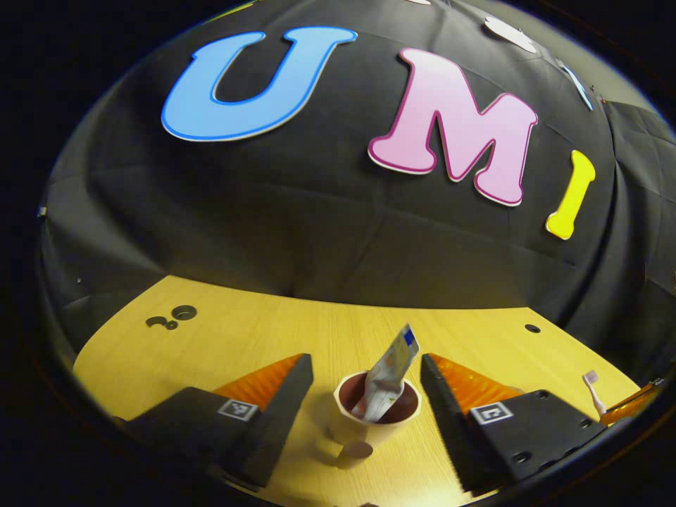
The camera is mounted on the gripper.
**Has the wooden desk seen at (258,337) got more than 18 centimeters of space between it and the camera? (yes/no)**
Yes

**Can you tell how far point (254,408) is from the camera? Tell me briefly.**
6.7 centimeters from the camera.

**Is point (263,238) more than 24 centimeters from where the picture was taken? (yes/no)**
Yes

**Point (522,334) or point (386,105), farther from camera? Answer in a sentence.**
Point (522,334) is more distant.

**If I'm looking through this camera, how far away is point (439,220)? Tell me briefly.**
36.9 centimeters, roughly.

